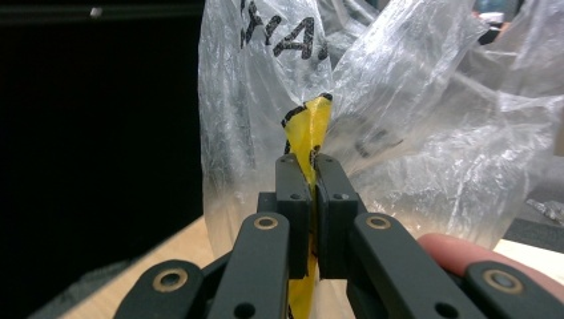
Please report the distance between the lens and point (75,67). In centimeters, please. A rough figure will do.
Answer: ~66 centimeters
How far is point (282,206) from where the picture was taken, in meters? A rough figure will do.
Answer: ~0.08 meters
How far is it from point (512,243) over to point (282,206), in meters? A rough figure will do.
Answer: ~0.46 meters
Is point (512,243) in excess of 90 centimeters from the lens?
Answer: no
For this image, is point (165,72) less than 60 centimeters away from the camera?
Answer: no
